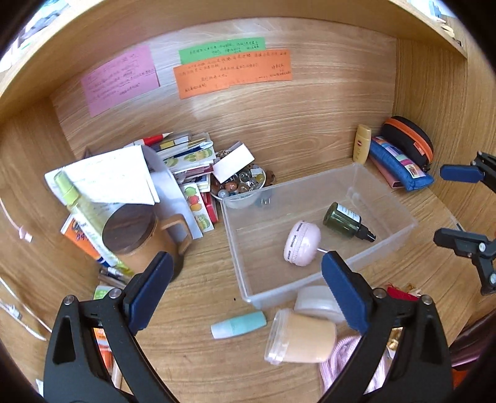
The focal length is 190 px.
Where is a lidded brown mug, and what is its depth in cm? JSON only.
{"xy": [139, 236], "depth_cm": 20.0}
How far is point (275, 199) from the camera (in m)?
0.308
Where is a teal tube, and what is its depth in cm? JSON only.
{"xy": [239, 325], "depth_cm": 20.3}
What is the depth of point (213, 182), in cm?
33.1
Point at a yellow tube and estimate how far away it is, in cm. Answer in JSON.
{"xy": [362, 143], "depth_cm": 37.9}
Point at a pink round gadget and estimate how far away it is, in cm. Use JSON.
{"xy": [302, 243], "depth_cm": 22.3}
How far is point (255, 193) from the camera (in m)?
0.290
